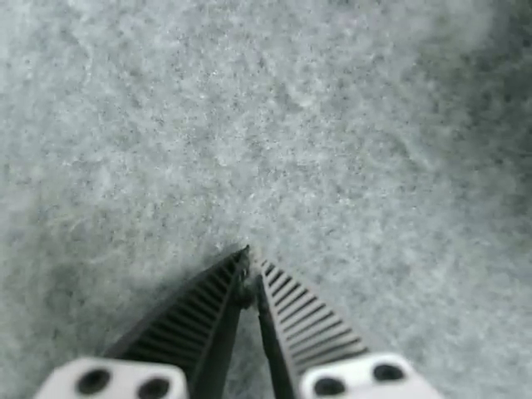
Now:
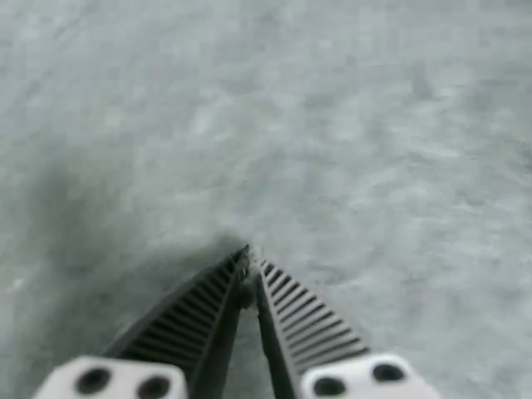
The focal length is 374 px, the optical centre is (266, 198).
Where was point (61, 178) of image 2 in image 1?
out of view
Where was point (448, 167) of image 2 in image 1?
[315, 166]
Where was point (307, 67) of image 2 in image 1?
[171, 111]
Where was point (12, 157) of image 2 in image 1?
out of view
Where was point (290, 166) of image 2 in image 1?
[179, 204]
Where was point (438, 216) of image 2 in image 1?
[318, 213]
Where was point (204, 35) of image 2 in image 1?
[75, 106]
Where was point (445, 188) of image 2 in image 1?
[318, 185]
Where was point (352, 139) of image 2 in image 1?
[227, 164]
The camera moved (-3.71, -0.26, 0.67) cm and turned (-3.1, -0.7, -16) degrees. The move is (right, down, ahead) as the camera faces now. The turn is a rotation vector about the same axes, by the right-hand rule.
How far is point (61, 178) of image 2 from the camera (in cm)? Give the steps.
Match in image 1: out of view, so can't triangulate
Depth by eye ≈ 14.6 cm
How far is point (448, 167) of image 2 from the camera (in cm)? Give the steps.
Match in image 1: (315, 166)
Lens distortion: small
Without the rotation = (315, 166) rotated by (3.1, 0.7, 16) degrees = (330, 161)
Disparity in x = 330 - 448 = -118 px
Pixels from centre = 330 - 266 = 64 px
Depth = (focal length * move right - pixels from centre * move ahead) / disparity = (374 * (-3.71) - 64 * 0.67) / (-118) = (-1387.54 - 42.88) / (-118) = -1430.42 / (-118) = 12.1 cm
